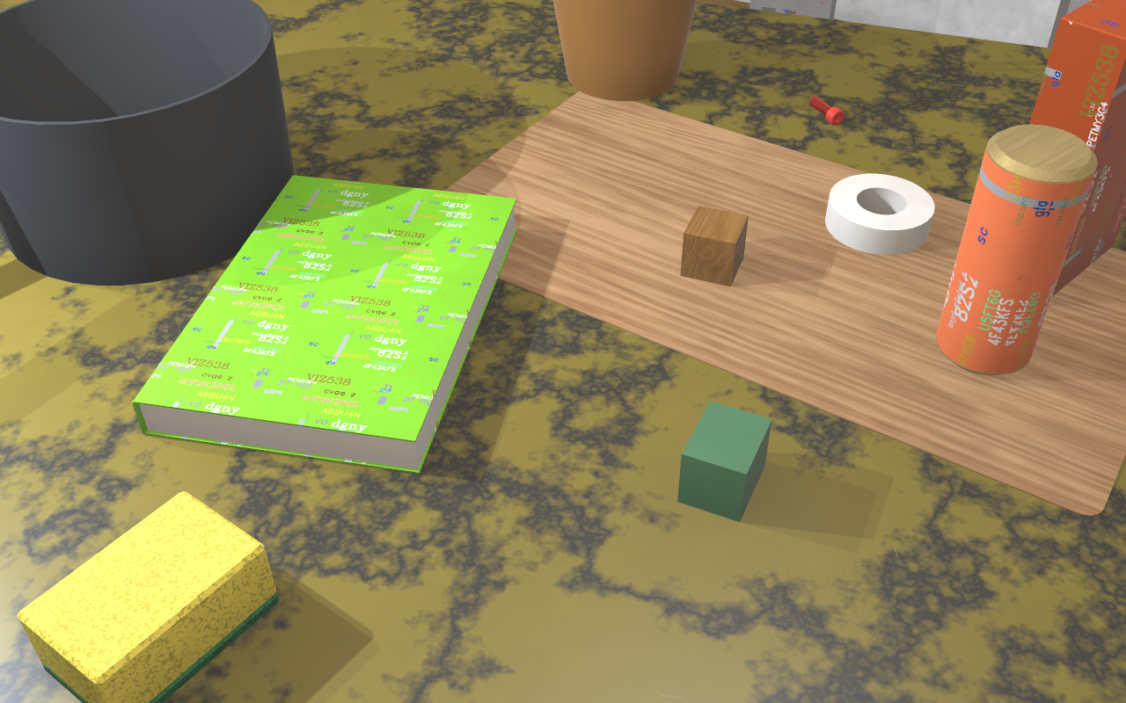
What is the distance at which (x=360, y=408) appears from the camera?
1.944 ft

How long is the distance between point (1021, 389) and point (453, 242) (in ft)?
1.120

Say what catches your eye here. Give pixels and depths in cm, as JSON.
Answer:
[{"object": "sponge", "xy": [151, 605], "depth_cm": 47.9}, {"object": "bolt", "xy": [828, 111], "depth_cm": 85.6}]

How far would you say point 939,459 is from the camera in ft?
1.957

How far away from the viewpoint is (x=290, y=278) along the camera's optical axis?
2.224 ft

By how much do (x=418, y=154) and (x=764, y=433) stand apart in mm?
385

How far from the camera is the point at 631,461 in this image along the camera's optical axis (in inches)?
23.48

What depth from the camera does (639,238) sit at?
29.45 inches

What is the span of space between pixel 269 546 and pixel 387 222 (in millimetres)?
244

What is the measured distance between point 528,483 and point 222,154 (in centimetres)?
28.7

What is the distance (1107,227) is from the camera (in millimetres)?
707

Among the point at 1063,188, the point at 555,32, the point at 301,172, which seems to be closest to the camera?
the point at 1063,188

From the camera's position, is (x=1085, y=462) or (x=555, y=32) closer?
(x=1085, y=462)

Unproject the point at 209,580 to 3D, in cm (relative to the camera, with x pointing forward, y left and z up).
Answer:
(48.9, 15.1, -9.8)

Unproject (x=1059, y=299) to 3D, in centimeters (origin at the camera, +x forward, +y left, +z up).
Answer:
(69.6, -30.2, 3.2)

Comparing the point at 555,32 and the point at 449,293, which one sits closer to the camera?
the point at 449,293

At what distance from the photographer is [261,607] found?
0.521 m

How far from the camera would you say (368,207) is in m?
0.734
